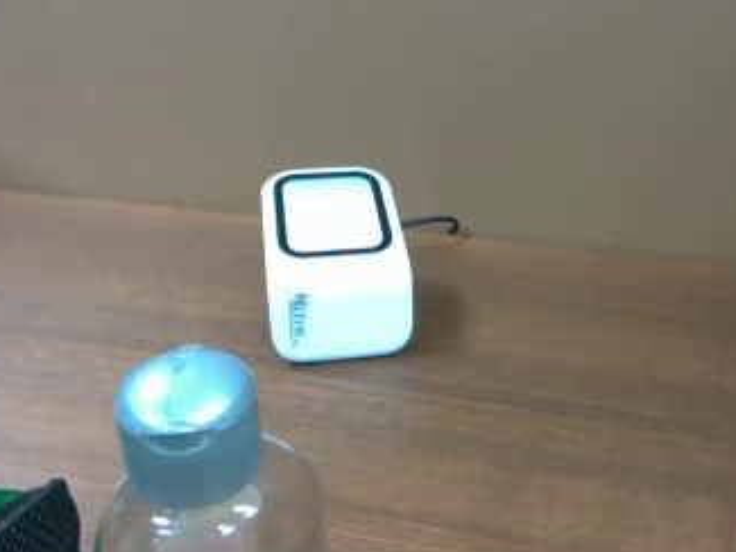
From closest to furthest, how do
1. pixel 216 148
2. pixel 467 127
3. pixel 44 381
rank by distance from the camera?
pixel 44 381 → pixel 467 127 → pixel 216 148

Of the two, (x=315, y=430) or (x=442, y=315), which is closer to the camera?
(x=315, y=430)

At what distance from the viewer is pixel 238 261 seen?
611 millimetres

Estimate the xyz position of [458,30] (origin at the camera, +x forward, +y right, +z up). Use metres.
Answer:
(0.577, 0.073, 0.196)

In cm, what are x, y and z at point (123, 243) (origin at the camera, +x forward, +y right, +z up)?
(64.6, -20.6, 2.9)

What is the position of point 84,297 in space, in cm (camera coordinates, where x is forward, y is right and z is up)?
(56.3, -20.7, -1.5)

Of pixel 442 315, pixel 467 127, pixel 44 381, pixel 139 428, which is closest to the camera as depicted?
pixel 139 428

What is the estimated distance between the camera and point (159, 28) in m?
0.65

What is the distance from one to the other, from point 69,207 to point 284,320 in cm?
36.0

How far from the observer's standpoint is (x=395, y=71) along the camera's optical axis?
1.987 ft

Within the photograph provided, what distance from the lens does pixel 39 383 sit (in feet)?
1.52

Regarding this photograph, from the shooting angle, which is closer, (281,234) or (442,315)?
(281,234)

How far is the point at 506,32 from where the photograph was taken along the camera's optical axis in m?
0.57

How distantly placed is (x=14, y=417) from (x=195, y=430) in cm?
31.9

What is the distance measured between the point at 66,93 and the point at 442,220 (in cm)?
37.0

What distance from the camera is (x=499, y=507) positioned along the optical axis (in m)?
0.36

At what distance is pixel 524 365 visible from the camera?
467 millimetres

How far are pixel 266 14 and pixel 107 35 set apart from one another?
0.504 ft

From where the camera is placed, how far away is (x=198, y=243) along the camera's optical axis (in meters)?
0.64

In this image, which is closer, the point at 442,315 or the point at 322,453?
the point at 322,453

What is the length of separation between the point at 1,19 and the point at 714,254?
66.8 cm

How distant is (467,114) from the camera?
0.60 m

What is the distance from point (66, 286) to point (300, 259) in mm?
218
